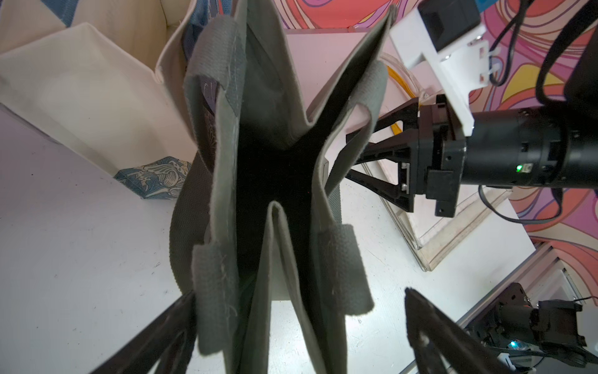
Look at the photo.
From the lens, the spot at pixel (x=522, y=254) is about 54.3 centimeters away.
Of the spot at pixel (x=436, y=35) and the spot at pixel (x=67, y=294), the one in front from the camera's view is the spot at pixel (x=436, y=35).
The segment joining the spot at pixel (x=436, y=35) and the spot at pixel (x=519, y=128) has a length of 9.0 centimeters.
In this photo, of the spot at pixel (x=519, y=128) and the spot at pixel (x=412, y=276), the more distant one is the spot at pixel (x=412, y=276).
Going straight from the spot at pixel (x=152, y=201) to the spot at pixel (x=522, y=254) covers 85.2 centimeters.
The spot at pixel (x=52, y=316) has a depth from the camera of 26.3 centimeters.
